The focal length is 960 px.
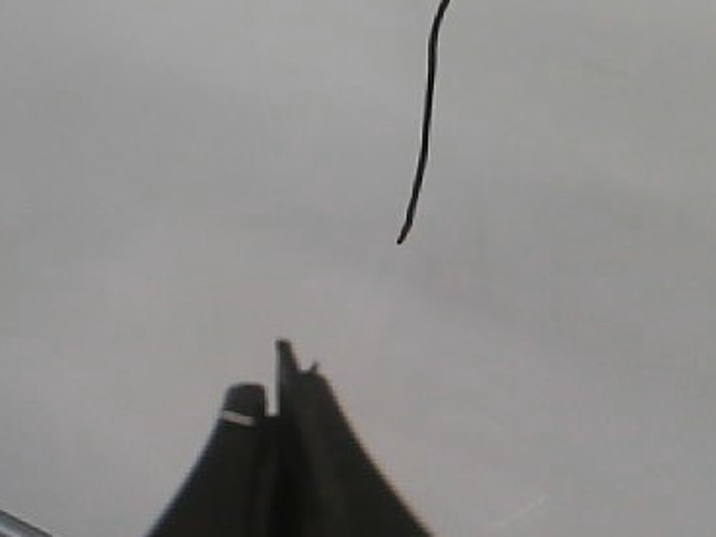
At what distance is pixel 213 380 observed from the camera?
0.448 m

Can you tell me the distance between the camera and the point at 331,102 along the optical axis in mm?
390

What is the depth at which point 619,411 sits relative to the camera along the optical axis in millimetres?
382

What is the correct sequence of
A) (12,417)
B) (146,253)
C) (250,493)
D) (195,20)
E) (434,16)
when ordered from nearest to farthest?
(250,493) < (434,16) < (195,20) < (146,253) < (12,417)

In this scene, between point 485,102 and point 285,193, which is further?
point 285,193

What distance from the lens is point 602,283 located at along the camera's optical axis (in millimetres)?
370

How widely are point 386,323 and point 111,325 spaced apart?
14.2cm

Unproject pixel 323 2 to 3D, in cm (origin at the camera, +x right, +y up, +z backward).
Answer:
(-1.3, 10.7, -38.0)

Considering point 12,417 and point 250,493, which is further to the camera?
point 12,417

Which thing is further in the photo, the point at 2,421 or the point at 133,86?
the point at 2,421

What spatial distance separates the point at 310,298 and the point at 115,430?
13.6 centimetres

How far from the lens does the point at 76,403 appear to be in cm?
48.5

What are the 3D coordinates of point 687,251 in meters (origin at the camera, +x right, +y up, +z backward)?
(0.116, 0.007, -0.357)

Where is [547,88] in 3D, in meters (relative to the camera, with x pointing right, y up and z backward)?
(0.070, 0.067, -0.358)

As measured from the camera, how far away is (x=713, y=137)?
0.344m

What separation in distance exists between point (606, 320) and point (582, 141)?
68mm

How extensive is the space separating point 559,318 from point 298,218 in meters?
0.113

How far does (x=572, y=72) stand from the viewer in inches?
13.94

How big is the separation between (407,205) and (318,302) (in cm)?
6.1

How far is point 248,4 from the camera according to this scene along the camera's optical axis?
392 mm

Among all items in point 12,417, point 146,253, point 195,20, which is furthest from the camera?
point 12,417

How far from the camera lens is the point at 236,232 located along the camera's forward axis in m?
0.422

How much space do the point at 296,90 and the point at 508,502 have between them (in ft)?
0.623
